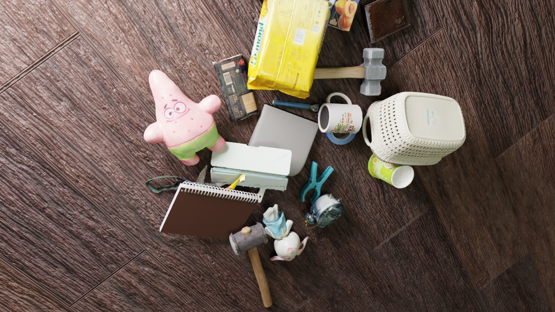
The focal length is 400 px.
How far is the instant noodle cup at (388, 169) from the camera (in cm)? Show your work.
Opposite edges: (367, 165), (412, 180)
Physical size ≈ 13.6 cm
Size in the image = √((412 − 367)² + (180 − 165)²) = 47 px
Depth = focal length × physical size ÷ size in the image = 400 × 13.6 ÷ 47 = 115.7 cm
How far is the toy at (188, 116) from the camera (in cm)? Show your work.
Opposite edges: (152, 71), (222, 148)
Physical size ≈ 24.1 cm
Size in the image = √((222 − 152)² + (148 − 71)²) = 104 px
Depth = focal length × physical size ÷ size in the image = 400 × 24.1 ÷ 104 = 92.7 cm
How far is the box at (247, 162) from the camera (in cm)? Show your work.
Opposite edges: (210, 160), (290, 171)
Physical size ≈ 20.3 cm
Size in the image = √((290 − 210)² + (171 − 160)²) = 81 px
Depth = focal length × physical size ÷ size in the image = 400 × 20.3 ÷ 81 = 100.2 cm
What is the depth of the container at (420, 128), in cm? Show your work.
Opposite edges: (361, 129), (465, 129)
Physical size ≈ 27.4 cm
Size in the image = 465 − 361 = 104 px
Depth = focal length × physical size ÷ size in the image = 400 × 27.4 ÷ 104 = 105.4 cm
